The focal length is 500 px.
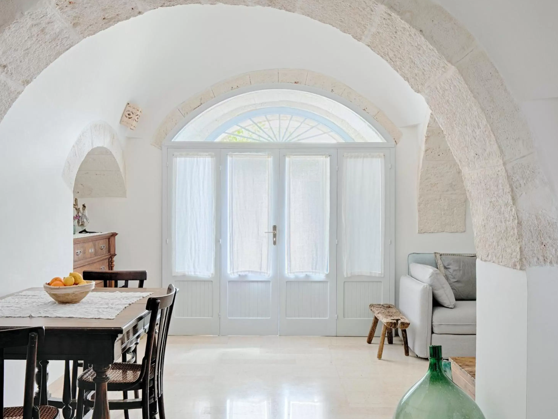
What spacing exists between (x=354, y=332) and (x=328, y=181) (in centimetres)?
170

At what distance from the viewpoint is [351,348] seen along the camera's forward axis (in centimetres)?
506

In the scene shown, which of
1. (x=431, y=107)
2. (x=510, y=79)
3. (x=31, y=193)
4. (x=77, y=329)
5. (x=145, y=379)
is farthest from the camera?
(x=31, y=193)

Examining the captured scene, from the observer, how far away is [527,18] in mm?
1372

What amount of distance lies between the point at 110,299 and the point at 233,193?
280cm

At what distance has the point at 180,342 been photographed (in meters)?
5.19

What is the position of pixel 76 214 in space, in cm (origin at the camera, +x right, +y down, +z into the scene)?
(-198, 5, 487)

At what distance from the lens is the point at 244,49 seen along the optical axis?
16.4 ft

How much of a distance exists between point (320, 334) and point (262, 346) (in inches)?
30.6

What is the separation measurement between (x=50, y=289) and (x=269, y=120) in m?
3.76

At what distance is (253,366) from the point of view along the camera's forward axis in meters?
4.42

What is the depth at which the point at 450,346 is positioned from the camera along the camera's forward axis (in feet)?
15.1

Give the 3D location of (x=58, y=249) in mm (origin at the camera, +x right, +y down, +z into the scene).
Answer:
(-1701, 308, 3842)

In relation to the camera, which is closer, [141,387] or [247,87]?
[141,387]

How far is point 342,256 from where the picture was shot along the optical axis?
18.1ft

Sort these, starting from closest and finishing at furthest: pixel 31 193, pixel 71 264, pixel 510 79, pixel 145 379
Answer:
pixel 510 79 → pixel 145 379 → pixel 31 193 → pixel 71 264

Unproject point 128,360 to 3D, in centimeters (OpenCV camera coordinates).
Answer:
(-98, 98, 325)

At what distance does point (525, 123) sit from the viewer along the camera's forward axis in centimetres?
142

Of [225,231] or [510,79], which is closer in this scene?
[510,79]

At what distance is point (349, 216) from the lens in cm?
553

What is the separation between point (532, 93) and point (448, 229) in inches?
171

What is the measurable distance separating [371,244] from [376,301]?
638 mm

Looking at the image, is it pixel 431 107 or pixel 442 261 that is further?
pixel 442 261
